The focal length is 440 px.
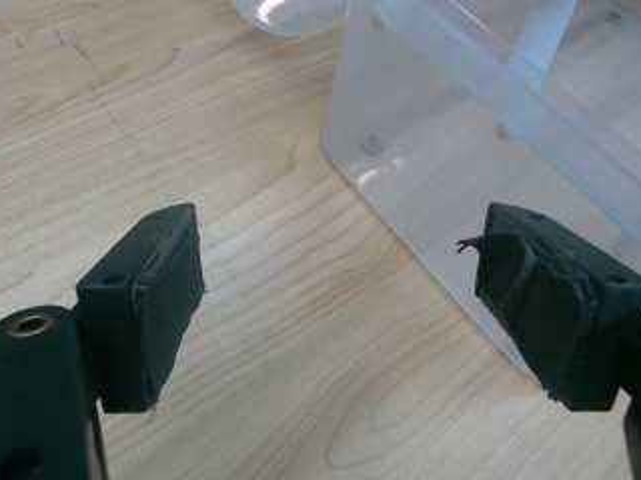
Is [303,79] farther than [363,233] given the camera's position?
Yes

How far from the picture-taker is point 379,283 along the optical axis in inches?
7.80

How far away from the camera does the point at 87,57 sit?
9.30 inches

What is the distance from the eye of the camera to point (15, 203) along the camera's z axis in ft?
0.617

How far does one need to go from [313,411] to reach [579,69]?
0.288 metres

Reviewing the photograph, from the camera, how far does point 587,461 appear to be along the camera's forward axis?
0.174m

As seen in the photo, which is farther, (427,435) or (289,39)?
(289,39)

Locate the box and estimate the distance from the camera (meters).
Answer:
[445, 151], 0.161 meters

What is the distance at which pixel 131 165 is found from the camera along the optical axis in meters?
0.207

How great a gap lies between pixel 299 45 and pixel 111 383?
244 mm

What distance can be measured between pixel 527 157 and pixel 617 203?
0.098 ft

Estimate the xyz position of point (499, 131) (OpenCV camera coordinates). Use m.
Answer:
(0.056, -0.034, 0.137)

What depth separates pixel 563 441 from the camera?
17.6 centimetres

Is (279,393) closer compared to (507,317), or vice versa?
(507,317)

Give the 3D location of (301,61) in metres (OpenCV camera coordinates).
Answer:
(-0.012, -0.108, 0.262)

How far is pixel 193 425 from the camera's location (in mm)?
158

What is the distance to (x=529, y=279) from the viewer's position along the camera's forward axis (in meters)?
0.086

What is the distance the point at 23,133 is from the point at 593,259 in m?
0.239
